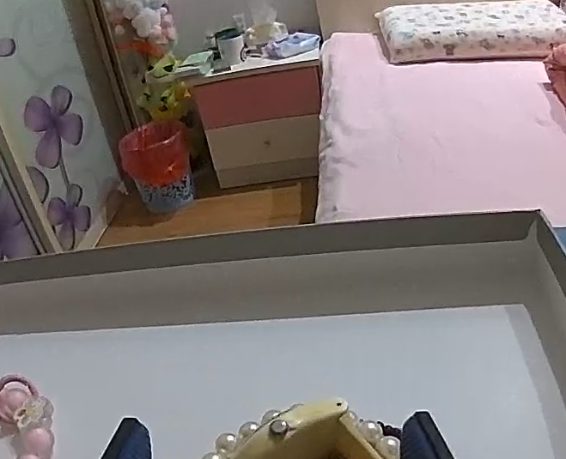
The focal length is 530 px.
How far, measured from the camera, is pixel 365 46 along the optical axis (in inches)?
68.14

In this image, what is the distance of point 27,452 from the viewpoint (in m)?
0.18

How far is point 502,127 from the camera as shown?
1092 mm

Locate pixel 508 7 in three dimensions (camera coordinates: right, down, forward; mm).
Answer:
(781, -798, 1624)

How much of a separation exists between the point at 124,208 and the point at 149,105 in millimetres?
424

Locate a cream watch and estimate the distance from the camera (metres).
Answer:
[278, 448], 0.140 metres

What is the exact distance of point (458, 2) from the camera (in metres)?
1.77

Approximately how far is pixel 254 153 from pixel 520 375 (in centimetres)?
177.7

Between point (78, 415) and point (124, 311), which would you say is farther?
point (124, 311)

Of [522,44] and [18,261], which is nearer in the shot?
[18,261]

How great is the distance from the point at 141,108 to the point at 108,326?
204.6 centimetres

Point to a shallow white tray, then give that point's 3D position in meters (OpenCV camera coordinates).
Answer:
(244, 250), at (-0.018, 0.010, 0.247)

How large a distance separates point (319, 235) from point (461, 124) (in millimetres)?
999

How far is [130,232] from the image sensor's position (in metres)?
1.90

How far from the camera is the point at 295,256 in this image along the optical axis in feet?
0.80

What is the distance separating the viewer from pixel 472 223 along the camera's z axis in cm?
22.8

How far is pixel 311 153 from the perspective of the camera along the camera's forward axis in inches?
74.37

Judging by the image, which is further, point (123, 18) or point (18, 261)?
point (123, 18)

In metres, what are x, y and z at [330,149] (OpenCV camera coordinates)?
(0.101, -0.173, 1.134)
